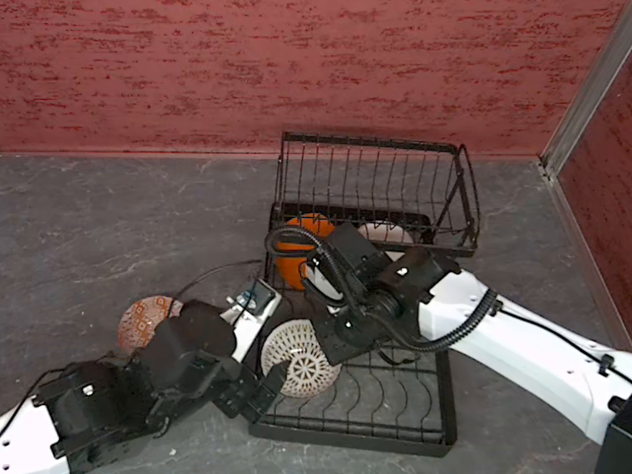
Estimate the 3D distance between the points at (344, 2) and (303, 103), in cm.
22.0
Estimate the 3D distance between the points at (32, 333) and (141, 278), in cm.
19.8
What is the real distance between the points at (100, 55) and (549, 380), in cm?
88.1
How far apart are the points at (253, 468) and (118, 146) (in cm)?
70.6
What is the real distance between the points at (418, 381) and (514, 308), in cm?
40.8
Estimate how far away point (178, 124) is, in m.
1.204
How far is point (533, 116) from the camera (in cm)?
120.5
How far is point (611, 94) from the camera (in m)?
1.096
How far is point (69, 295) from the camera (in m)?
1.028
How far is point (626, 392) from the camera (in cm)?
45.5
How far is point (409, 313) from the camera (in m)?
0.585
